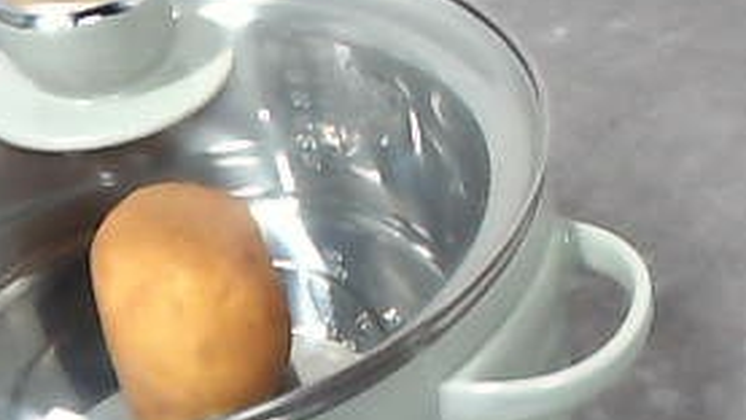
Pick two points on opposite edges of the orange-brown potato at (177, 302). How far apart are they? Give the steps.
Actual size ≈ 5.3 cm
Edge pixels: (102, 328), (273, 271)
Apparent size = sqrt((273 - 102)^2 + (328 - 271)^2) = 180 px
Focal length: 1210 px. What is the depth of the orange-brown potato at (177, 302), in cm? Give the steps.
Distance = focal length * actual size / apparent size = 1210 * 5.3 / 180 = 35.6 cm
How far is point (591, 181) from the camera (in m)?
0.54
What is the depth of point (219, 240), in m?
0.36
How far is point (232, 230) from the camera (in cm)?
36.6
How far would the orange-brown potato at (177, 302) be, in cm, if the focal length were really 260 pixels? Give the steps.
Distance = focal length * actual size / apparent size = 260 * 5.3 / 180 = 7.7 cm
